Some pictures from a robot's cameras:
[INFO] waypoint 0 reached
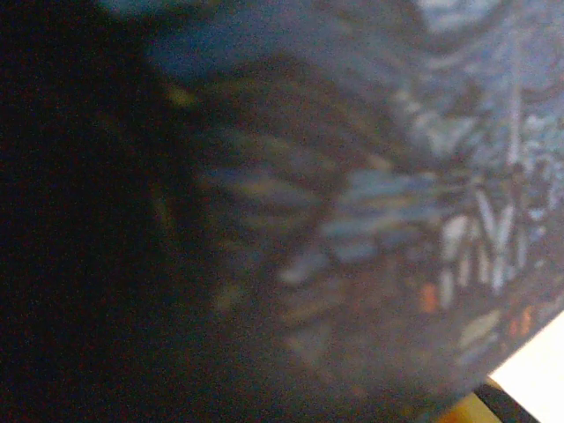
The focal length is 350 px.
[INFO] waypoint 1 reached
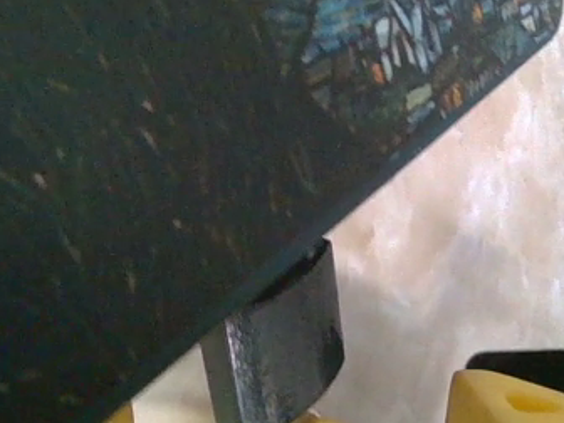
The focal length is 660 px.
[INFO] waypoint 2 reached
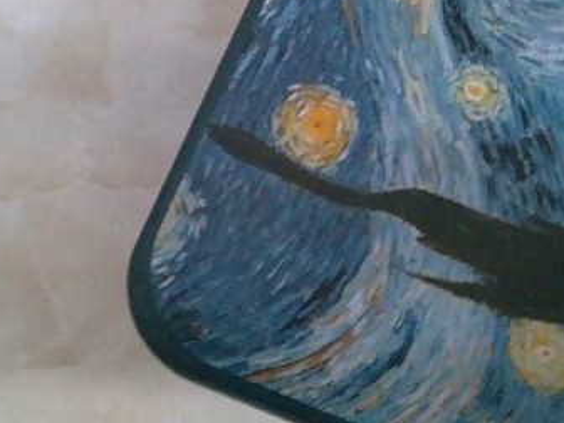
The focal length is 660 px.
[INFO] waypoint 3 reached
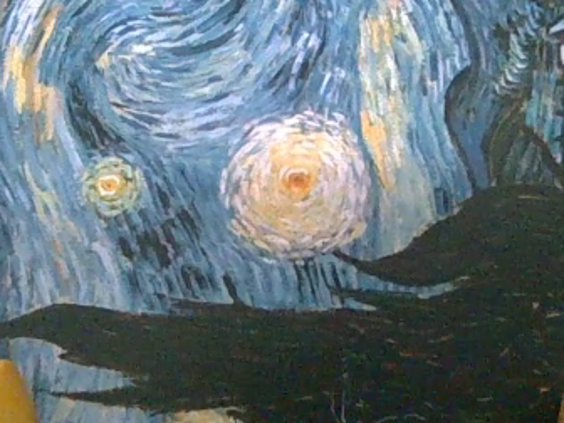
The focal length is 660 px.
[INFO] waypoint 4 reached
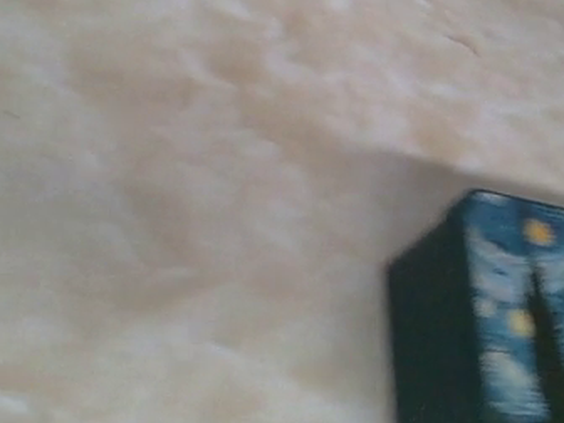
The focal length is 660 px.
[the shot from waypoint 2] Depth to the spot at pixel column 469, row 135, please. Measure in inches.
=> about 4.0 inches
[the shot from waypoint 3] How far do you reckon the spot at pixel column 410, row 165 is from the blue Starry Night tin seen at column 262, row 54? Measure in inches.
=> about 1.2 inches
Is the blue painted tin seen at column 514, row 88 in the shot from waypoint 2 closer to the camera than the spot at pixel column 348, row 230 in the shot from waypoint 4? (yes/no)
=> yes
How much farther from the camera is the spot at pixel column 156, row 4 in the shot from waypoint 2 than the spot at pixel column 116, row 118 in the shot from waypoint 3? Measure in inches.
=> 3.0 inches
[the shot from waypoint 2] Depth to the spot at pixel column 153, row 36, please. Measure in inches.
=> about 7.0 inches
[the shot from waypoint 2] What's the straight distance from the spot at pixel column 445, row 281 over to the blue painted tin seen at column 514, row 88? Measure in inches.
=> about 1.3 inches
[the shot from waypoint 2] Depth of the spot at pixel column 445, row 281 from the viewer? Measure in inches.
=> about 3.8 inches
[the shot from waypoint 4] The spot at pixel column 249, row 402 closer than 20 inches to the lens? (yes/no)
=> yes
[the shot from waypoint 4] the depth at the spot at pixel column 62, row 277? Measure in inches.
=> about 11.3 inches
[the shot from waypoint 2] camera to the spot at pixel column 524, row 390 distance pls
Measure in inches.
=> about 3.8 inches
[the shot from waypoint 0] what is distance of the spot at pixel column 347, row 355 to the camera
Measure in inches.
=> about 1.6 inches
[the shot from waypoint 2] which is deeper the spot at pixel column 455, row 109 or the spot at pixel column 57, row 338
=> the spot at pixel column 57, row 338
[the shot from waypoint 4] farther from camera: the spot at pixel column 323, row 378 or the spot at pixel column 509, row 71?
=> the spot at pixel column 509, row 71
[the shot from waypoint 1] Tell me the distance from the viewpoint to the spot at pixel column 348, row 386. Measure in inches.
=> about 8.4 inches
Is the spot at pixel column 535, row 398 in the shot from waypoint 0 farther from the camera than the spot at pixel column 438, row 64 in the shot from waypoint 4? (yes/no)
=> no
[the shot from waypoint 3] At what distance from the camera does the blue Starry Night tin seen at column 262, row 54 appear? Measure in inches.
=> about 4.2 inches
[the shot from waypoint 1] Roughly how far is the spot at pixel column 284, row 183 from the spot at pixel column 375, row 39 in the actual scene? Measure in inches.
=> about 1.0 inches
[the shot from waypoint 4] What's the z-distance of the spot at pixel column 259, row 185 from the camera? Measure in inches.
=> about 13.5 inches
